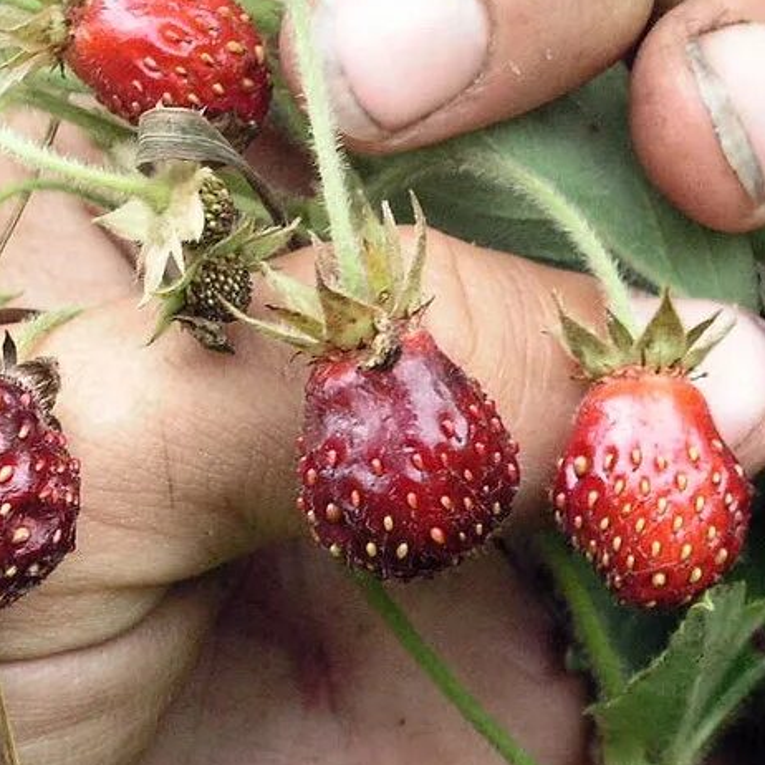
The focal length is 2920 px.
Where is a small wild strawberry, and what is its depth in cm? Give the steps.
Position in the image: (394, 428)
Edge pixels: (373, 227), (436, 572)
Size in the image = √((436 - 373)² + (572 - 227)²) = 351 px
True size ≈ 2.7 cm
Depth = focal length · true size / size in the image = 2920 · 2.7 / 351 = 22.5 cm
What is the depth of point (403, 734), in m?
0.316
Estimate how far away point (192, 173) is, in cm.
22.6
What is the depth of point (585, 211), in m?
0.266
